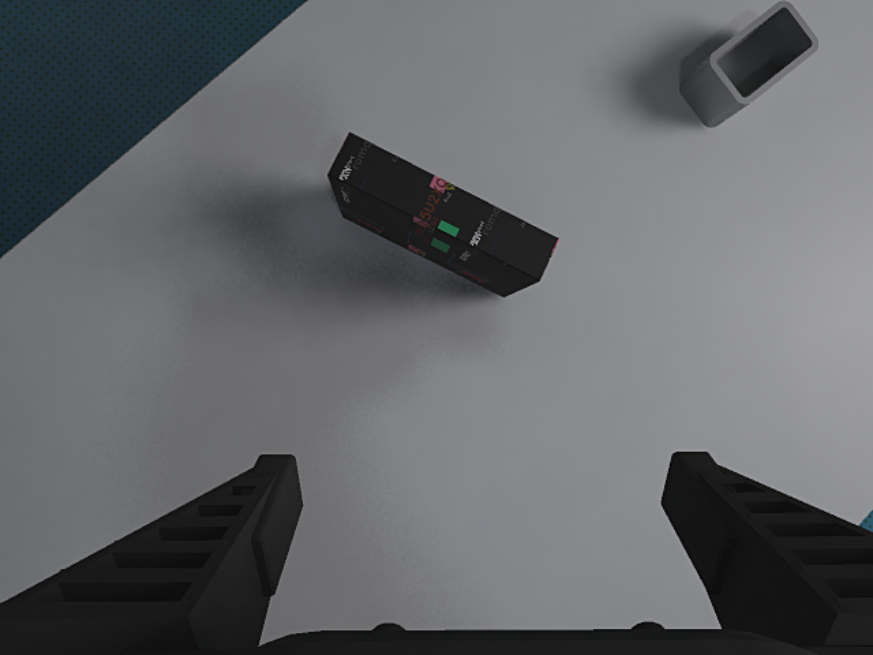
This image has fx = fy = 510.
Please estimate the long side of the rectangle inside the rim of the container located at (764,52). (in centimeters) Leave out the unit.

6.1

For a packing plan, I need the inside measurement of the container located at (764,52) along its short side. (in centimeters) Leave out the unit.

3.1

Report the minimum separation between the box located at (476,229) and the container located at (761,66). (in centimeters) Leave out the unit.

16.4

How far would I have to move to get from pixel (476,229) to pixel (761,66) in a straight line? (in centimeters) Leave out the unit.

26.6

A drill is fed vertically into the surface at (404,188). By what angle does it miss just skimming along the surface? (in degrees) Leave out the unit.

90

